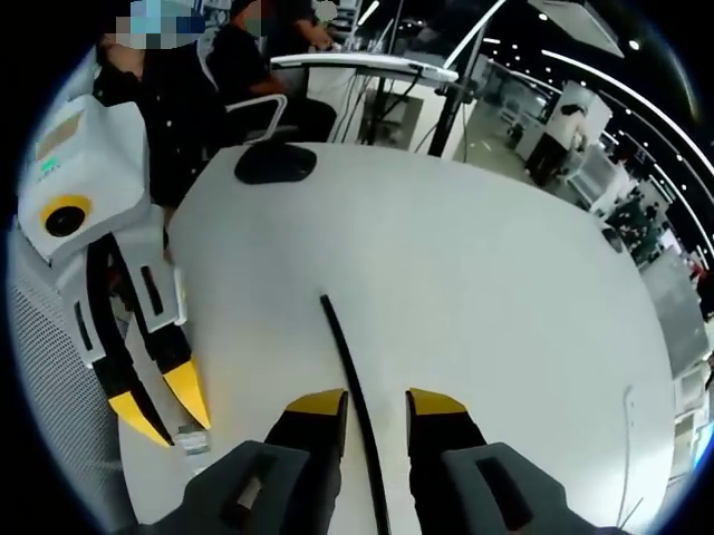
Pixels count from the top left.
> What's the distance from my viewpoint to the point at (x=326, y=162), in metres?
The image puts the point at (x=326, y=162) at a depth of 0.281 m.
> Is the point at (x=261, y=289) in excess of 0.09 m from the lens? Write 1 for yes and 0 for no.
1
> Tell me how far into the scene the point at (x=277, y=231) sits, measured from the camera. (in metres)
The point at (x=277, y=231) sits 0.202 m from the camera.
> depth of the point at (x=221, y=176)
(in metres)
Looking through the camera, the point at (x=221, y=176) is about 0.238 m away.
